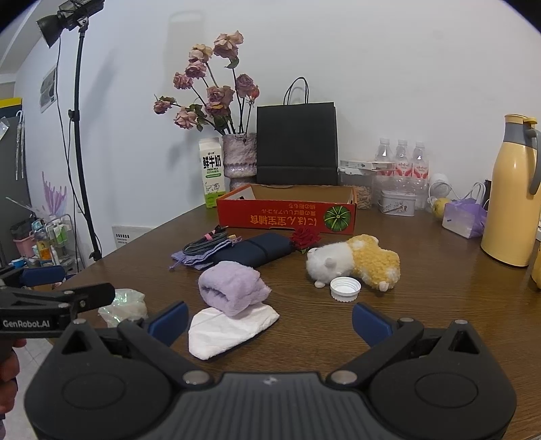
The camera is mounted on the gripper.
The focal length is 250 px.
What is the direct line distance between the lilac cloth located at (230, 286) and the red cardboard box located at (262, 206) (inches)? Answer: roughly 12.9 inches
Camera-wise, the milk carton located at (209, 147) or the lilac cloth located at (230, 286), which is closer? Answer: the lilac cloth
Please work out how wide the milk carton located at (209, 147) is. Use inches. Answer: roughly 2.7 inches
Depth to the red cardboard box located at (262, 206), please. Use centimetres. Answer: roughly 56.3 centimetres
